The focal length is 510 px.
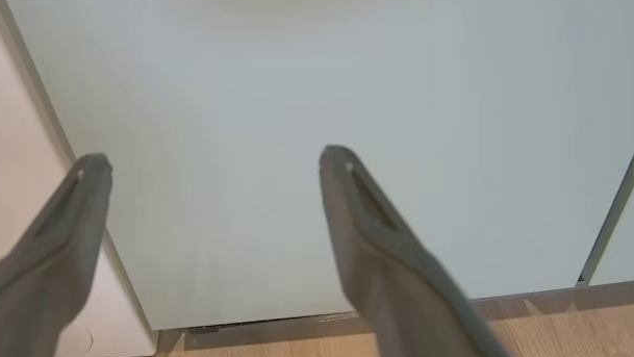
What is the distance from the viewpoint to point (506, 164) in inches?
16.45

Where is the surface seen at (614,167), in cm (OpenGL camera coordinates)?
(22.6, 1.1, -43.9)

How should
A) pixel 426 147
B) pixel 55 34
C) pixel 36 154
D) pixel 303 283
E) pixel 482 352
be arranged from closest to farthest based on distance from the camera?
pixel 482 352 → pixel 55 34 → pixel 36 154 → pixel 426 147 → pixel 303 283

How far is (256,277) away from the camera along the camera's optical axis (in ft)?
1.560

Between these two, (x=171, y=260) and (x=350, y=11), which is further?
(x=171, y=260)

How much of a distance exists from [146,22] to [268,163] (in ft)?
0.464

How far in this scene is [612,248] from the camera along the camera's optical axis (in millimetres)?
517

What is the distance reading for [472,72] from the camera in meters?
0.349

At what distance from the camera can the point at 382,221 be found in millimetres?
89

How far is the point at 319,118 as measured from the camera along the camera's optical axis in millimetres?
354

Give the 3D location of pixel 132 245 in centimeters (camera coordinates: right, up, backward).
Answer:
(-15.3, -5.8, -41.9)

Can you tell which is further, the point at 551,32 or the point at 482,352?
the point at 551,32

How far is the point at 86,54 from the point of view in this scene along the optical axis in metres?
0.288

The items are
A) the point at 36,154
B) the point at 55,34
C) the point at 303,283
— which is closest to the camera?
the point at 55,34

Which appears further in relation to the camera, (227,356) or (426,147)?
(227,356)

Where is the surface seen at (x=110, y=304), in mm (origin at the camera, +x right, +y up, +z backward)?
(-194, -122, -479)

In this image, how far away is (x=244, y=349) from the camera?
588mm

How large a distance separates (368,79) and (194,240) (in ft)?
0.658

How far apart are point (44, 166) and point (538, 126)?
0.356 m

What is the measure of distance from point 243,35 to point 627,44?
246 millimetres

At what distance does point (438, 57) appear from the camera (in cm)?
33.5

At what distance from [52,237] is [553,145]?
397mm

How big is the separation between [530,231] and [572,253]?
0.059 m
